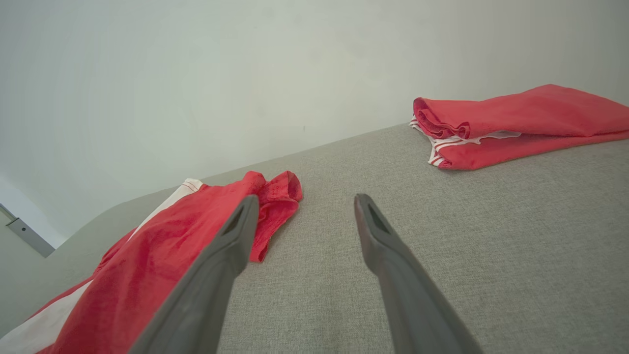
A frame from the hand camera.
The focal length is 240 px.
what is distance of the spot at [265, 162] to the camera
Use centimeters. The depth of the spot at [265, 162] is 48.9 cm.
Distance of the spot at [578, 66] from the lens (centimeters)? The camera sees the spot at [578, 66] at a depth of 48.0 cm.
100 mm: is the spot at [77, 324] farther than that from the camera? Yes.
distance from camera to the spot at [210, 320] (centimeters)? The distance from the camera to the spot at [210, 320] is 6.5 cm.
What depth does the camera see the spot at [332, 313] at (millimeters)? Seen from the camera, the spot at [332, 313] lies at a depth of 179 mm.
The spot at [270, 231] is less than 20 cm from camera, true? No.
